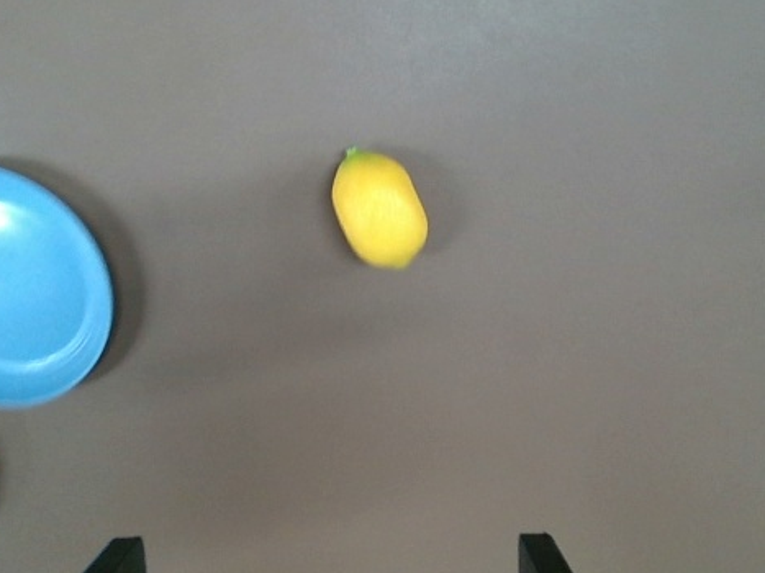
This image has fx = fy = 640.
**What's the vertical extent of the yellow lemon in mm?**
50 mm.

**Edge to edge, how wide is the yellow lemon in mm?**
59 mm.

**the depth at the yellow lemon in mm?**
448 mm.

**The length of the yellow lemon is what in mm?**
95 mm.

